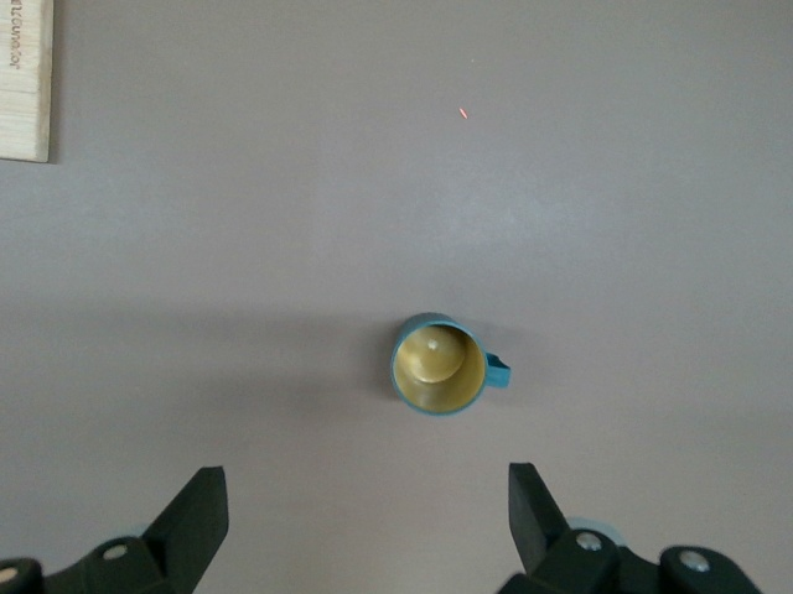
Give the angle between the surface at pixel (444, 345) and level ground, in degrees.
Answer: 5
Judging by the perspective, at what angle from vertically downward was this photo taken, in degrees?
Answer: 5
